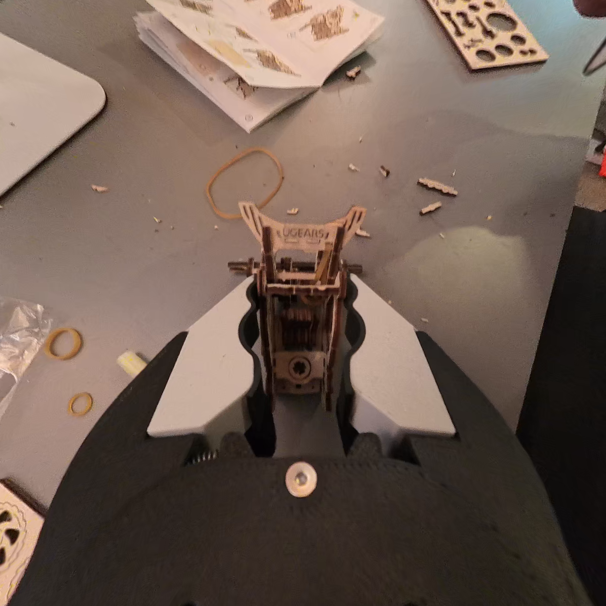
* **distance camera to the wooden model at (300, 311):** 140 millimeters
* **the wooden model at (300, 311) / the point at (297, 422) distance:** 69 millimeters
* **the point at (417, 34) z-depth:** 272 millimeters
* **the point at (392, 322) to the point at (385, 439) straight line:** 44 millimeters
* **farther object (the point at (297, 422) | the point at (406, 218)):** The point at (406, 218)
